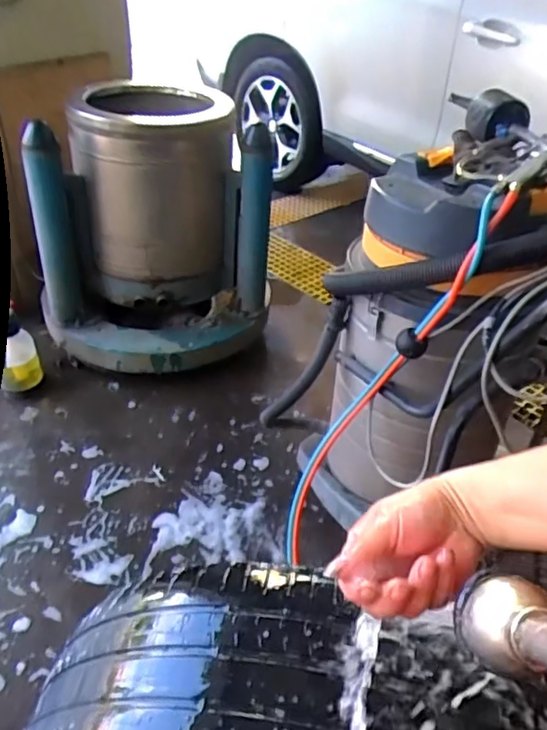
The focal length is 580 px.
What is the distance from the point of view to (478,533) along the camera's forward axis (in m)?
0.433

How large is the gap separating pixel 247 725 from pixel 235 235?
5.205 ft

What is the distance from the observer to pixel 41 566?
4.726ft

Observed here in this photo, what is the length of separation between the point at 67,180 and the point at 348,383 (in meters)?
1.054

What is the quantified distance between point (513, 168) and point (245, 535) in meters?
1.062

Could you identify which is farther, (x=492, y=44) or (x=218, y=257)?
(x=492, y=44)

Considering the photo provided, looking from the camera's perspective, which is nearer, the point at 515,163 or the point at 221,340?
the point at 515,163

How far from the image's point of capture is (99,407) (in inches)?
73.38

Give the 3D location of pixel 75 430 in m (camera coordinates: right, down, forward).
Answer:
(-0.610, 0.202, 1.800)

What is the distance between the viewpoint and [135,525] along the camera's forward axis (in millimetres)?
1533

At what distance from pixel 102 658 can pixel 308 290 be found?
202.4cm

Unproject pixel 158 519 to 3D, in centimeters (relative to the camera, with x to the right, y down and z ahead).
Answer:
(-30.6, 41.2, 155.3)

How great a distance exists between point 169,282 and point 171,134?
0.474 m

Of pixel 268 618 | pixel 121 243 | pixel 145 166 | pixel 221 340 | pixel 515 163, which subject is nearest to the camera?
pixel 268 618

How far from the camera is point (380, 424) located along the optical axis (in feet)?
4.330

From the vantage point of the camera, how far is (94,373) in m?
2.075

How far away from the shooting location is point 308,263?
269.6cm

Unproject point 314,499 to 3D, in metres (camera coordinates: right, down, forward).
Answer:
(0.115, 0.374, 1.629)

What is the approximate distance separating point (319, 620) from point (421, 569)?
21.4 centimetres

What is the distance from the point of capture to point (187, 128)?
1.608 metres

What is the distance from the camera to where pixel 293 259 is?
8.812ft

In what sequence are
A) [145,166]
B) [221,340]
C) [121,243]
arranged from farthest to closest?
[221,340] → [121,243] → [145,166]

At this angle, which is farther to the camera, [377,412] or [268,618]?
[377,412]
